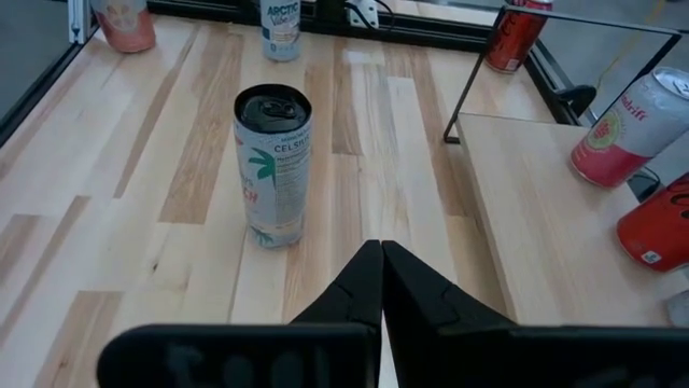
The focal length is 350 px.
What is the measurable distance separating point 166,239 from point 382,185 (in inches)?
9.52

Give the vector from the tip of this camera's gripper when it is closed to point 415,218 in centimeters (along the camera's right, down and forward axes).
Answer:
(6.6, 0.7, 29.1)

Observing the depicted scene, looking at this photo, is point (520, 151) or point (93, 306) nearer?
point (93, 306)

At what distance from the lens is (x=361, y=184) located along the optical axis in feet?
1.376

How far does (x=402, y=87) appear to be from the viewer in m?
0.551

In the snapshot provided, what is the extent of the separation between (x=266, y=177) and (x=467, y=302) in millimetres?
215

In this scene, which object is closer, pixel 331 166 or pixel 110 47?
pixel 331 166

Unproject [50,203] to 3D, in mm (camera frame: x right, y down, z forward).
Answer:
(-302, 7, 350)

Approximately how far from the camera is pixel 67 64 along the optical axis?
47.9cm

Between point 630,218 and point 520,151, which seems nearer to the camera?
point 630,218

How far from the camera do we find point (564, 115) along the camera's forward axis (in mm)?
543

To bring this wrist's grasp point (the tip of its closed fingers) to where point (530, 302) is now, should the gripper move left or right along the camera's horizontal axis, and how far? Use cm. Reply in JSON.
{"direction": "right", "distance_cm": 14.9}

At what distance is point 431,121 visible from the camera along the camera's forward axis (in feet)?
1.680

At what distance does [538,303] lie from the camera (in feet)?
1.001

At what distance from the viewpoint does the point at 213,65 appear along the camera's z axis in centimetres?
52.1

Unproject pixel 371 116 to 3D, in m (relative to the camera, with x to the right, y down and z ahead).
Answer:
(0.034, -0.113, 0.499)

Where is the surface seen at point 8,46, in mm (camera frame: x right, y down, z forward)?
(-472, -207, 482)

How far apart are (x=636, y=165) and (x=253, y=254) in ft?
1.354

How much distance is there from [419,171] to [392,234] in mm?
105

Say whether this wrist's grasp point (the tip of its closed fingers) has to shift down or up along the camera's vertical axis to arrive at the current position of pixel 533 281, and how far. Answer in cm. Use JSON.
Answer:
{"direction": "down", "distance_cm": 6.0}

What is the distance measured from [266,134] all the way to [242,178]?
0.199 ft

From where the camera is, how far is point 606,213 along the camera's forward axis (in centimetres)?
38.2

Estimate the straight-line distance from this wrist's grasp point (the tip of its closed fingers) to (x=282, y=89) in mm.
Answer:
189

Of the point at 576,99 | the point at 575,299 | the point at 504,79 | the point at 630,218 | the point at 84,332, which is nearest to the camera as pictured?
the point at 84,332

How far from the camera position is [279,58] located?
54.3 cm

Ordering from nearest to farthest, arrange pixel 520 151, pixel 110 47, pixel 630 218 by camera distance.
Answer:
pixel 630 218, pixel 520 151, pixel 110 47

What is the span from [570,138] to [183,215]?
482 mm
